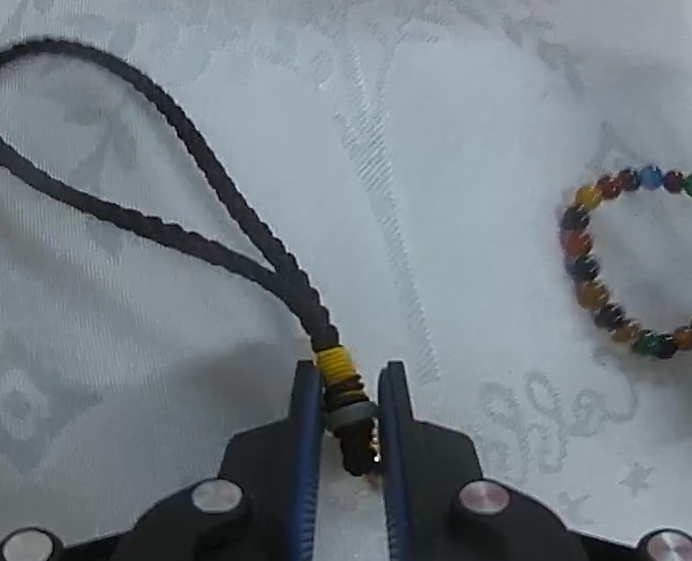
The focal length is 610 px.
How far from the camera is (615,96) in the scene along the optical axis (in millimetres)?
198

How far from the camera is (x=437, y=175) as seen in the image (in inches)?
6.51

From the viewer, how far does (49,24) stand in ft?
0.469

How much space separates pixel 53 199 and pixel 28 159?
0.013m

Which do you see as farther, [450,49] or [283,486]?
[450,49]

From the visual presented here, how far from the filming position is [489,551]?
0.242 feet

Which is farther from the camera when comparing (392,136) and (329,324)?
(392,136)

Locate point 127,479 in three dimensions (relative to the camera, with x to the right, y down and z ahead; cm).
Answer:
(-4.7, 4.4, 12.2)

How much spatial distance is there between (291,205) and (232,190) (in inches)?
0.59

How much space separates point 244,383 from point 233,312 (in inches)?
0.65

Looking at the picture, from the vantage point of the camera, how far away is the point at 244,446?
98 mm

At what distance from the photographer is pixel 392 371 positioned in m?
0.118

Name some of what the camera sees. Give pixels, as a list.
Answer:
- black braided cord (137, 199)

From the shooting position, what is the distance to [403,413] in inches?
4.10

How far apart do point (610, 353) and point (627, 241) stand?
0.038 m

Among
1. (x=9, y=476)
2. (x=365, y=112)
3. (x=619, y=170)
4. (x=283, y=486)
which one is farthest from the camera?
(x=619, y=170)

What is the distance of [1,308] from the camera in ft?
0.404

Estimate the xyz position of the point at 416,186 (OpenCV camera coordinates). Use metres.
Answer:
(0.019, -0.025, 0.162)
